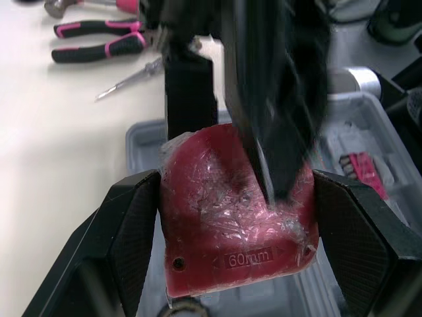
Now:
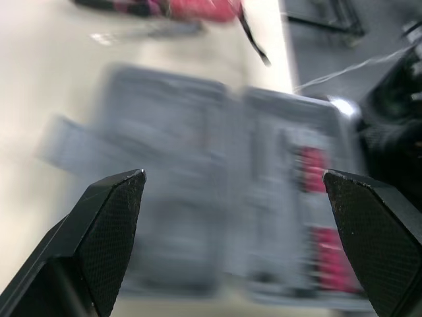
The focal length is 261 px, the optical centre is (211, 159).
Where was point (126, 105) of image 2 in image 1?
[160, 165]
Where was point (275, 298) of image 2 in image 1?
out of view
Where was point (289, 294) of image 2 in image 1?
out of view
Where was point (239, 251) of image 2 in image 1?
[323, 292]
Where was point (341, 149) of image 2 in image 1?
[387, 141]
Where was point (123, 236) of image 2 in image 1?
on the gripper
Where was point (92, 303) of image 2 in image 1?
on the gripper
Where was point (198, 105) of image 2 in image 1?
hidden
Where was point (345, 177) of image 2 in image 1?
on the gripper
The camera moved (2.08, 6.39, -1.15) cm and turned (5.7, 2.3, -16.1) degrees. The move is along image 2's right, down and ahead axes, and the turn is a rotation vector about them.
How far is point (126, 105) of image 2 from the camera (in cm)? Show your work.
Match in image 1: (160, 165)
Lens distortion: small
Without the rotation = (160, 165) rotated by (-5.7, -2.3, 16.1) degrees = (146, 175)
Shift in y = 175 − 105 = 70 px
Pixels from centre = 175 − 159 = 16 px
Depth = (focal length × move down − pixels from centre × move ahead) ÷ shift = (261 × 6.39 − 16 × (-1.15)) ÷ 70 = (1667.79 − (-18.4)) ÷ 70 = 1686.19 ÷ 70 = 24.1 cm
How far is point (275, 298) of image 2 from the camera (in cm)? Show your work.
Match in image 1: out of view, so can't triangulate
Depth ≈ 17.1 cm
